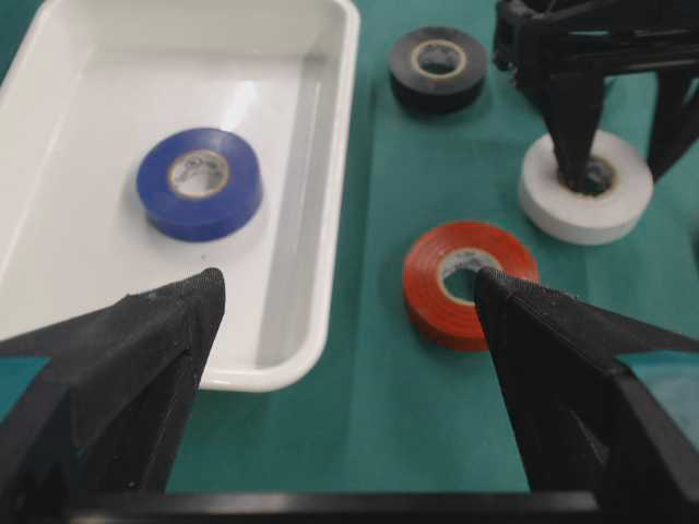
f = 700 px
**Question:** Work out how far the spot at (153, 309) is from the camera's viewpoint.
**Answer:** 13.0 cm.

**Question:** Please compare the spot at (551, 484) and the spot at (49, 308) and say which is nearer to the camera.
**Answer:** The spot at (551, 484).

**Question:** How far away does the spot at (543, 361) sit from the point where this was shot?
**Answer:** 12.0 cm.

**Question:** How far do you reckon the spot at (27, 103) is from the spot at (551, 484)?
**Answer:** 42.9 cm.

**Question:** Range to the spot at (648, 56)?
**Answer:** 32.8 cm.

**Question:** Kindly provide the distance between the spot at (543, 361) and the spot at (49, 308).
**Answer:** 34.5 cm.

